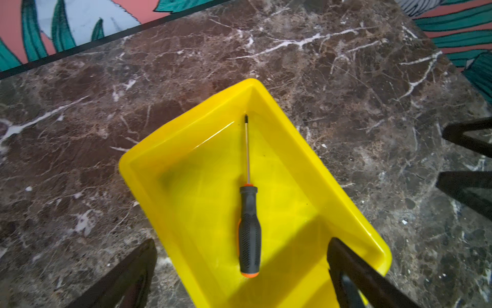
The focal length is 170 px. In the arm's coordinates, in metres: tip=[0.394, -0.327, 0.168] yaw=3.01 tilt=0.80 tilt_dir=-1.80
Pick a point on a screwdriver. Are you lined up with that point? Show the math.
Screwdriver: at (250, 229)
Spot straight below the gripper: (230, 228)
Error right in the image ≈ 0.022 m
Error up in the image ≈ 0.000 m
Image right, in the arm's axes = (cos(yaw), sin(yaw)) = (cos(3.01), sin(3.01)) = (-0.991, 0.131)
Image up, in the arm's axes = (-sin(yaw), cos(yaw)) = (-0.131, -0.991)
Move = error right · image right + error up · image up = 0.022 · (-0.991, 0.131) + 0.000 · (-0.131, -0.991) = (-0.022, 0.003) m
New position = tip + move = (0.394, -0.327) + (-0.022, 0.003) = (0.372, -0.324) m
Distance to move = √((-0.022)² + 0.003²) = 0.022 m
Lined up (within 0.02 m)? 0.022 ≥ 0.02, so no
